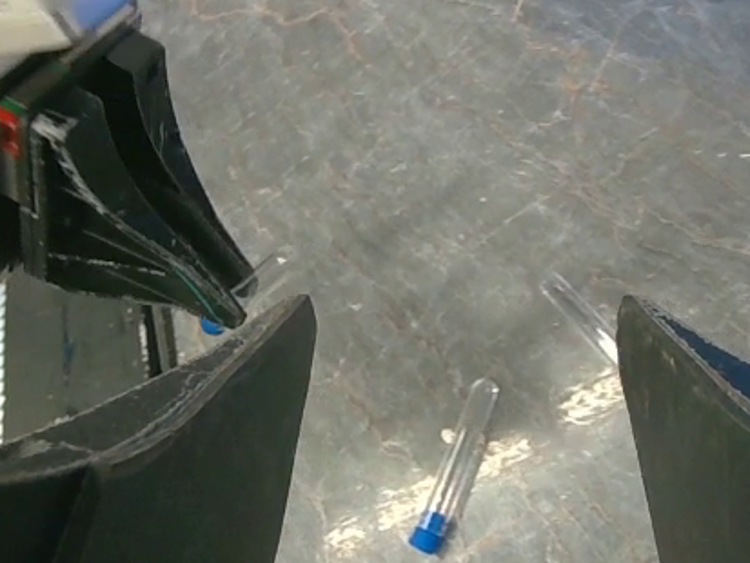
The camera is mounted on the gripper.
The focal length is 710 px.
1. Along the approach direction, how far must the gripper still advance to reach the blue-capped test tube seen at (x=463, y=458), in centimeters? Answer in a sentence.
The approach-axis offset between the TCP and the blue-capped test tube seen at (x=463, y=458) is 5.5 cm.
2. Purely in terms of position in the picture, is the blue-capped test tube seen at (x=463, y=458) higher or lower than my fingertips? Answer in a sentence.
The blue-capped test tube seen at (x=463, y=458) is lower in the picture.
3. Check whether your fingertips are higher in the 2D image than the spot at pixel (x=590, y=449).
Yes.
